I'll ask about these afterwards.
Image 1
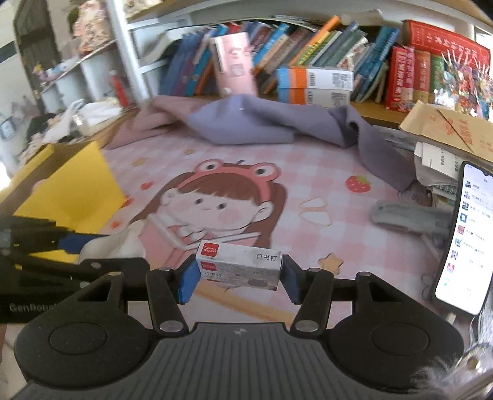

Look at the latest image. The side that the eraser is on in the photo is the left.
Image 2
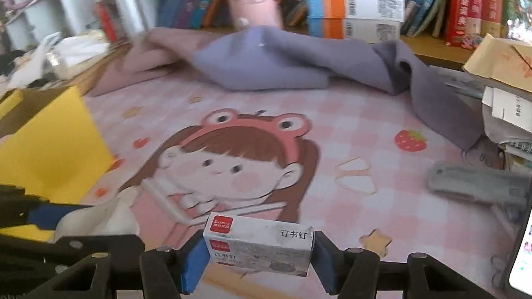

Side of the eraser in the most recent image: left.
